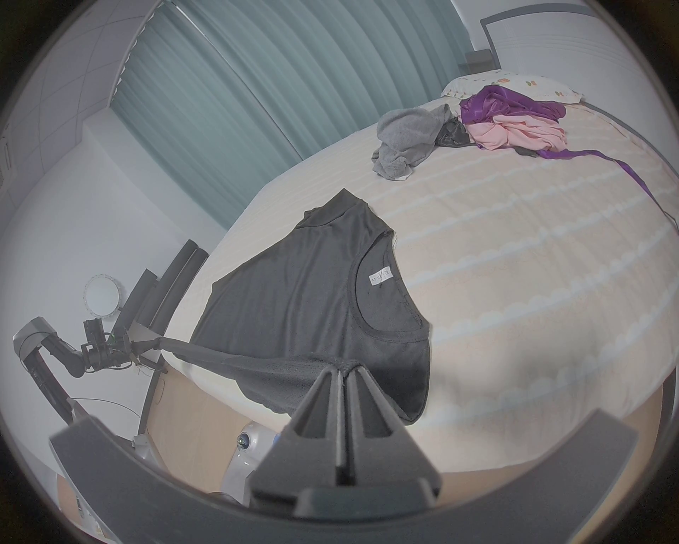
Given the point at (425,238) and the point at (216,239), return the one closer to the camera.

The point at (425,238) is in front.

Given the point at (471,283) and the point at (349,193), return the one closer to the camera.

The point at (471,283) is in front.

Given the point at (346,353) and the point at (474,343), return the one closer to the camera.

The point at (474,343) is in front.

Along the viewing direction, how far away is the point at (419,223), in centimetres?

It's roughly 27.4 centimeters from the lens.

